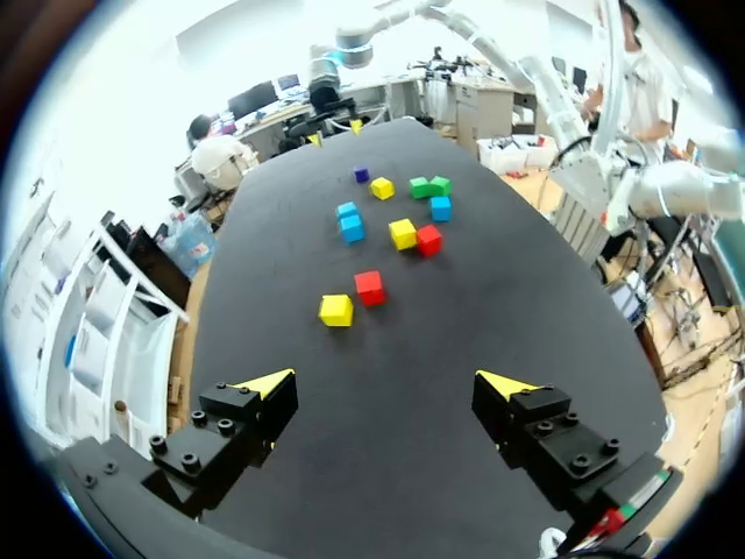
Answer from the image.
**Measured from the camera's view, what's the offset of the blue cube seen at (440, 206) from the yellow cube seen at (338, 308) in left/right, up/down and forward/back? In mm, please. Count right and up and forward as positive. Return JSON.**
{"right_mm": 151, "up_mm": 158, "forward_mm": 85}

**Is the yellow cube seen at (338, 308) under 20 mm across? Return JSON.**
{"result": false}

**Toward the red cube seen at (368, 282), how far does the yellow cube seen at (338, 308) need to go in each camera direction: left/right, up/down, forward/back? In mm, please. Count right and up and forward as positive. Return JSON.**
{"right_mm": 37, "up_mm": 32, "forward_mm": 15}

